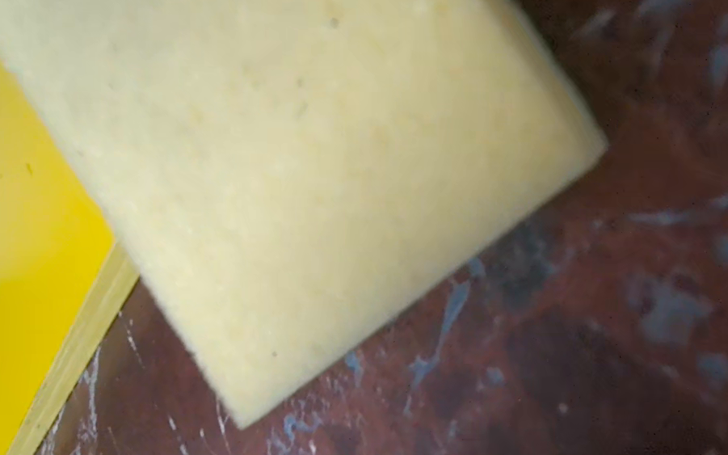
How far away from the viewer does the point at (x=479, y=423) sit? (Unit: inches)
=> 3.3 in
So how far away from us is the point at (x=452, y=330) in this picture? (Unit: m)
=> 0.087 m
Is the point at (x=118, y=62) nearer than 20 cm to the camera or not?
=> yep
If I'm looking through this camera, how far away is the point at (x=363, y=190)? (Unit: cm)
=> 7.1 cm
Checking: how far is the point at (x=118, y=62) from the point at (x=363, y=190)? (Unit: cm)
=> 4.5 cm
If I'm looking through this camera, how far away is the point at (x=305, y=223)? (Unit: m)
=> 0.076 m
